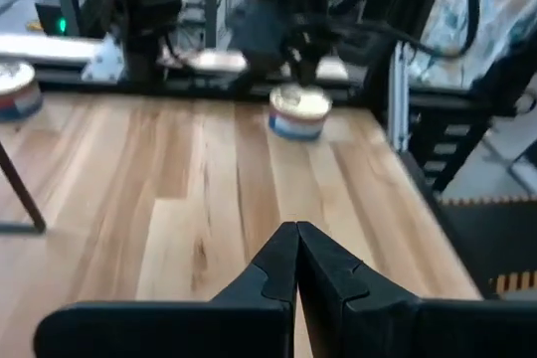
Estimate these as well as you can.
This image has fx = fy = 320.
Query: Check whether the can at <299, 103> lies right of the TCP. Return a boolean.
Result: True
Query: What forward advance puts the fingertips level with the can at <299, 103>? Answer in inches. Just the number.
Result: 14.4
